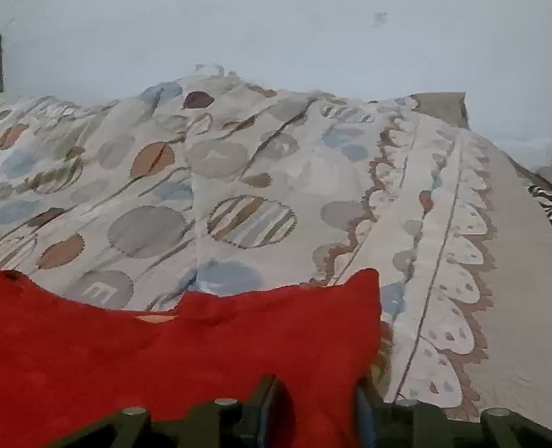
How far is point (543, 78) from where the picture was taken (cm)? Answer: It's 106.2 centimeters away.
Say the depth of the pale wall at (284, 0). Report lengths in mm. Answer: Maybe 1216 millimeters.
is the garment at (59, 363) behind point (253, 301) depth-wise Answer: no
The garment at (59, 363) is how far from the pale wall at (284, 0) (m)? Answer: ~1.311 meters
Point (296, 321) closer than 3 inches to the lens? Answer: no
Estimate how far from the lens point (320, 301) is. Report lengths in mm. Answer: It's roughly 189 millimeters from the lens.
